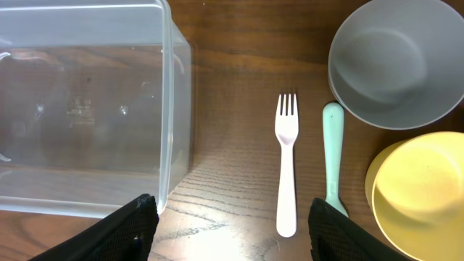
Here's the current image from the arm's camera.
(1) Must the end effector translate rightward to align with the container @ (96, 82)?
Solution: no
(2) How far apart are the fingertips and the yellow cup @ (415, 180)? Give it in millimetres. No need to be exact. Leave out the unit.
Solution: 253
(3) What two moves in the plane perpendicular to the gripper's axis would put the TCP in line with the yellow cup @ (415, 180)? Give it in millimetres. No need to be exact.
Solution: right: 198; down: 83
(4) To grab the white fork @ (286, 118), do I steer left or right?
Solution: right
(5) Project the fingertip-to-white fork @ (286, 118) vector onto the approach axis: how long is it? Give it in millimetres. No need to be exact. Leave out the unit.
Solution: 174
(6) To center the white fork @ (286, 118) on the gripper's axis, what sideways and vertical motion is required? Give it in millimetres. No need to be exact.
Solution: right: 62; down: 27
